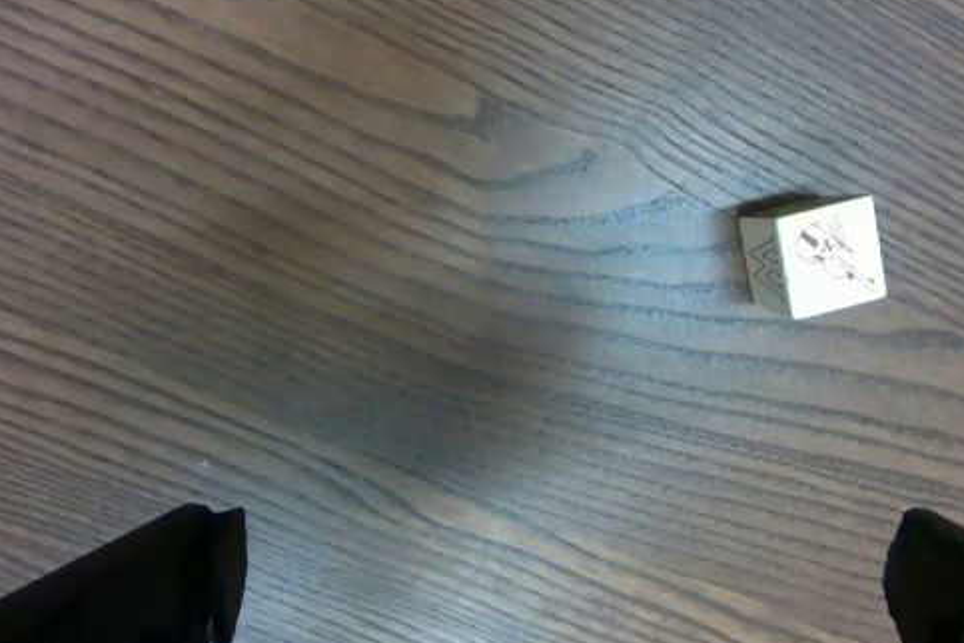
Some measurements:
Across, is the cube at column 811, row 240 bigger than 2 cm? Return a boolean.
true
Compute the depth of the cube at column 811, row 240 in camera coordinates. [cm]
18.7 cm from the camera.
